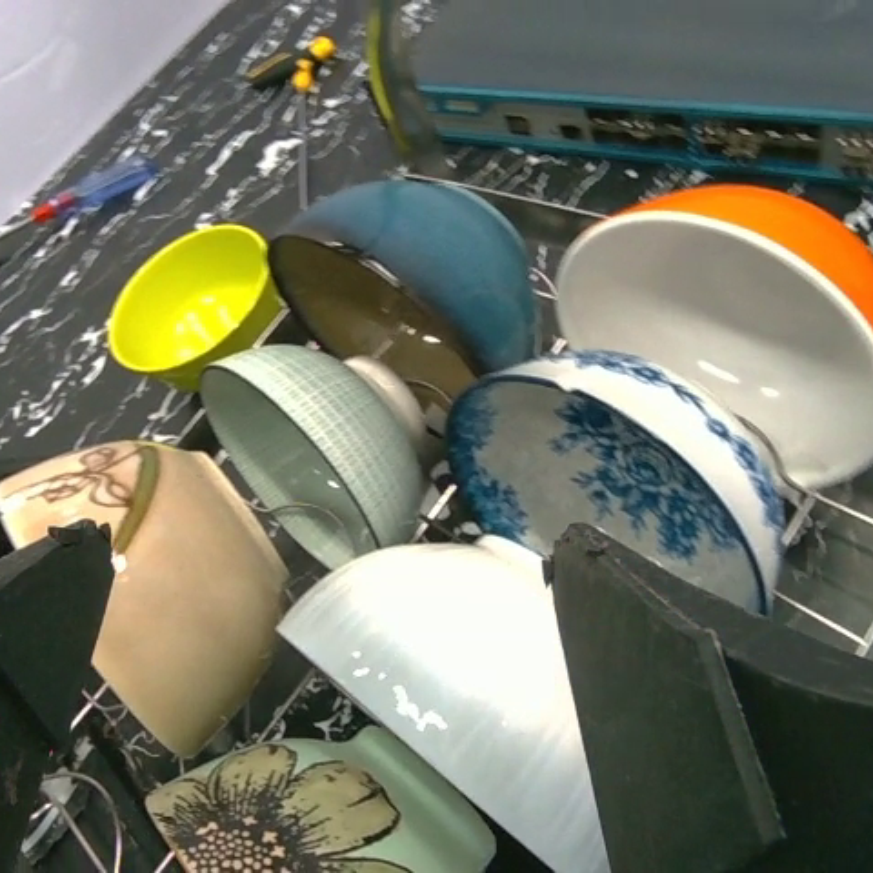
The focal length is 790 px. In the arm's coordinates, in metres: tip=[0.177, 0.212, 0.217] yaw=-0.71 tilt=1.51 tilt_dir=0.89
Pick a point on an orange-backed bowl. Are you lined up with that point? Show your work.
Orange-backed bowl: pixel (721, 282)
Going straight down, the gripper lands at: (441, 651)
Gap right in the picture ≈ 0.095 m
Gap up in the picture ≈ 0.118 m
Picture right, in the arm's axes = (cos(yaw), sin(yaw)) = (cos(-0.71), sin(-0.71)) = (0.758, -0.652)
Picture up, in the arm's axes = (-sin(yaw), cos(yaw)) = (0.652, 0.758)
Move = gap right × picture right + gap up × picture up = 0.095 × (0.758, -0.652) + 0.118 × (0.652, 0.758) = (0.149, 0.028) m
New position = tip + move = (0.177, 0.212) + (0.149, 0.028) = (0.326, 0.240) m
Length of the move = √(0.149² + 0.028²) = 0.152 m
Lined up (within 0.02 m)? 0.152 ≥ 0.02, so no
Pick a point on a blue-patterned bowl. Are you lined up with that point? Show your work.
Blue-patterned bowl: pixel (588, 441)
Going straight down, the gripper lands at: (441, 651)
Gap right in the picture ≈ 0.039 m
Gap up in the picture ≈ 0.098 m
Picture right, in the arm's axes = (cos(yaw), sin(yaw)) = (cos(-0.71), sin(-0.71)) = (0.758, -0.652)
Picture up, in the arm's axes = (-sin(yaw), cos(yaw)) = (0.652, 0.758)
Move = gap right × picture right + gap up × picture up = 0.039 × (0.758, -0.652) + 0.098 × (0.652, 0.758) = (0.093, 0.049) m
New position = tip + move = (0.177, 0.212) + (0.093, 0.049) = (0.270, 0.261) m
Length of the move = √(0.093² + 0.049²) = 0.105 m
Lined up (within 0.02 m)? 0.105 ≥ 0.02, so no
